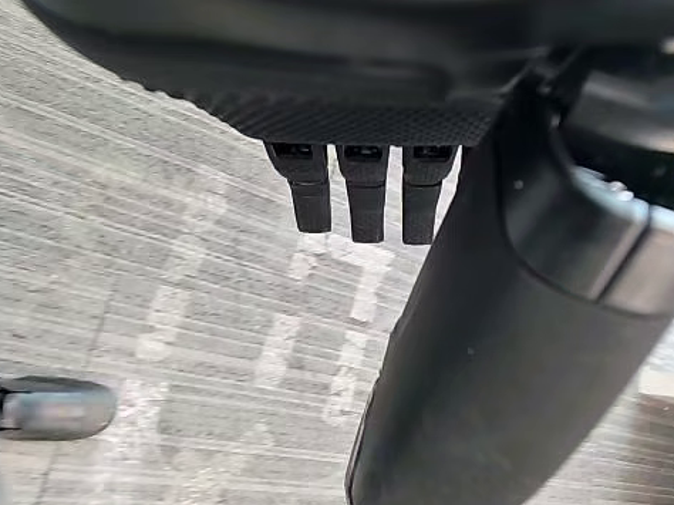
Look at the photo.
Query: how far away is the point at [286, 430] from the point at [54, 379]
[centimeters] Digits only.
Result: 30.2
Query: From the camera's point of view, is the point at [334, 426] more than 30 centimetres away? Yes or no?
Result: Yes
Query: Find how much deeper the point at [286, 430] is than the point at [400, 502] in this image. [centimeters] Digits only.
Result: 58.3
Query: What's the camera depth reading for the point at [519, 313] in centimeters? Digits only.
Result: 4.9
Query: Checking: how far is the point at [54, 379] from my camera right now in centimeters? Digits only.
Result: 53.9
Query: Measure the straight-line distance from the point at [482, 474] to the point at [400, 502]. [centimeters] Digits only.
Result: 1.8
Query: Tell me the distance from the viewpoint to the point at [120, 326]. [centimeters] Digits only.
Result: 57.5
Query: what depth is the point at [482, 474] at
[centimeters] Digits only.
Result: 6.2
